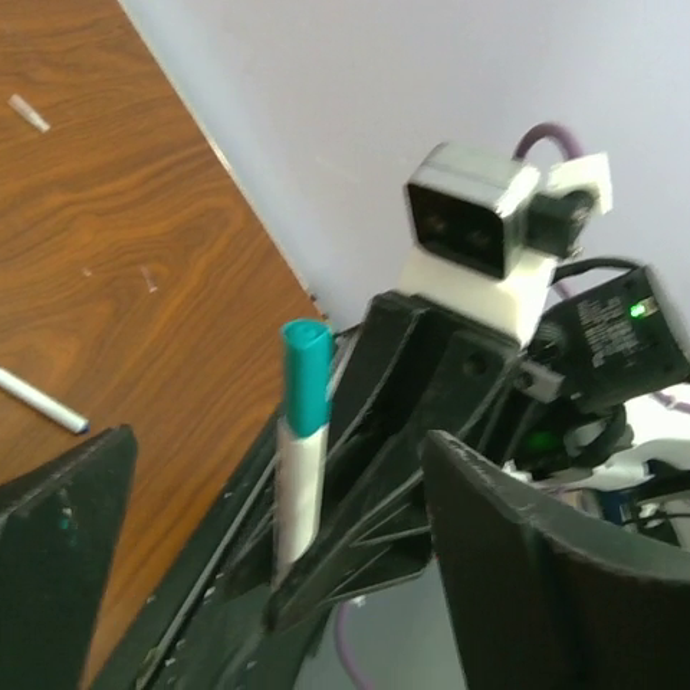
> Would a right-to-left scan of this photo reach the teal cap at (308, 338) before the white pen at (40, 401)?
yes
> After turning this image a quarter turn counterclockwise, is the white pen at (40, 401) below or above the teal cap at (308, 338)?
below
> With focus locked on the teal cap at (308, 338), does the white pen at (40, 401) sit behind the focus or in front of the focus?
behind the focus
